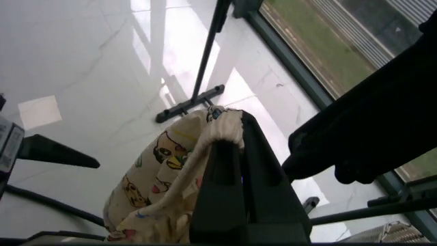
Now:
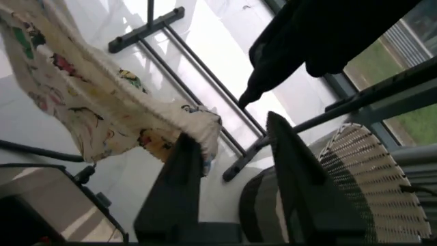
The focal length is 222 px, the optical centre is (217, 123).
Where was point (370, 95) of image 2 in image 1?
[420, 200]
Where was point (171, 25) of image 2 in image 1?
[211, 100]
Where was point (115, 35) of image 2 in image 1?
[162, 107]
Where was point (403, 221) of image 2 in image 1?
out of view
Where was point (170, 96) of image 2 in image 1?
hidden
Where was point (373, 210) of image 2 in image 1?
out of view
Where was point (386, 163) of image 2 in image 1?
out of view
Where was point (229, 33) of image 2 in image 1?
[263, 108]
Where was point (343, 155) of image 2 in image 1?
out of view
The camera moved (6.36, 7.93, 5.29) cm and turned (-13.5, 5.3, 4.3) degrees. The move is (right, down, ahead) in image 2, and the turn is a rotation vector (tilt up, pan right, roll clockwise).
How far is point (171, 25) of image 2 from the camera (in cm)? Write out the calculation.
In image 1: (211, 100)
Lens distortion: small
Corrected for the turn = (211, 100) rotated by (13.5, -5.3, -4.3) degrees = (185, 46)
Shift in y = 46 - 25 = 21 px
Pixels from centre = 46 - 123 = -77 px
Depth = (focal length * move down - pixels from centre * move ahead) / shift = (222 * 7.93 - (-77) * 5.29) / 21 = (1760.46 - (-407.33)) / 21 = 2167.79 / 21 = 103.2 cm
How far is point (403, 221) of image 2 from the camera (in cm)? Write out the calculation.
In image 1: out of view, so can't triangulate
Depth by eye ~ 61.2 cm
